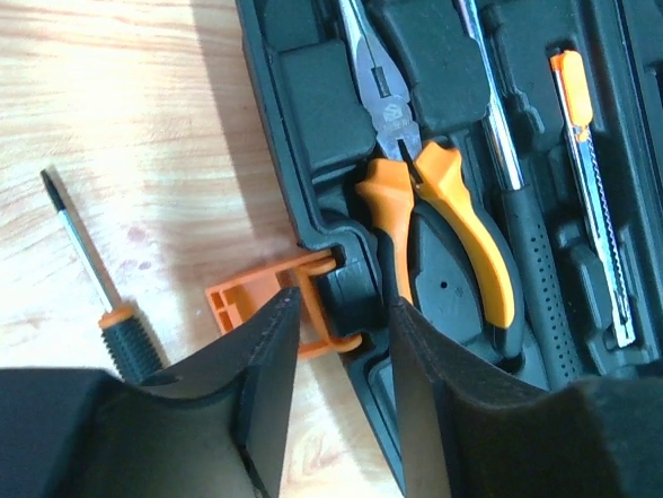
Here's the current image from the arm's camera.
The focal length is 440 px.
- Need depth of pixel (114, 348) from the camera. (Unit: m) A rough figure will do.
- I'd estimate 0.15 metres.
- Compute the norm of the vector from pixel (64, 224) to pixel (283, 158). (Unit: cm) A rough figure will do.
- Approximately 8 centimetres.
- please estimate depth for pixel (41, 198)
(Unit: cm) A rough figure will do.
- 15 centimetres.
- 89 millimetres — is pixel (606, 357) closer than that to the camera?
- nope
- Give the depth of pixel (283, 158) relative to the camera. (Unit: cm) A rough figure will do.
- The camera is 14 centimetres from pixel (283, 158).
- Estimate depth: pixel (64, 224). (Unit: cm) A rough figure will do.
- It's roughly 15 centimetres from the lens.
